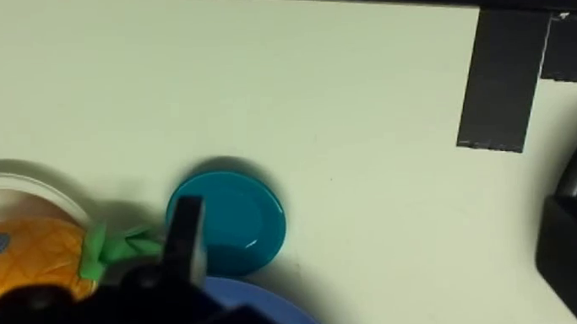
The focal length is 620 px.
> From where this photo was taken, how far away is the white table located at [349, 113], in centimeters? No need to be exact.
48 centimetres
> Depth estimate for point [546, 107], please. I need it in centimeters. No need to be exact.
48 centimetres
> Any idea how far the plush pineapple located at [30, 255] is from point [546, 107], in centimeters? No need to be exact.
40 centimetres
